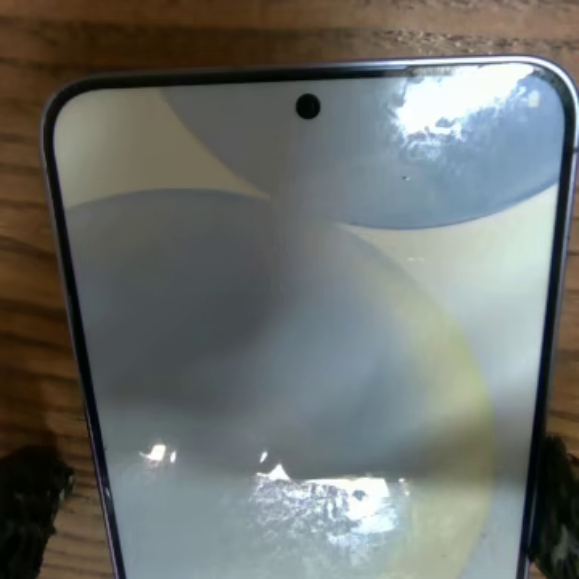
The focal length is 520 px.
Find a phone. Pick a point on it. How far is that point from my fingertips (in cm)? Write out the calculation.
Where the fingertips would meet: pixel (292, 475), depth ≈ 9.5 cm
Phone: pixel (312, 211), depth ≈ 7.9 cm
Forward = object depth − fingertip depth = 7.9 − 9.5 = -1.6 cm
Right of the fingertips ≈ 0.3 cm
Down from the fingertips ≈ -4.6 cm
Straight-line distance = √(forward² + right² + down²) = √((-1.6)² + 0.3² + (-4.6)²) = 4.9 cm
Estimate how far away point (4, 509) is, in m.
0.082
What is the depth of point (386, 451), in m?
0.090
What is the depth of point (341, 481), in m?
0.091
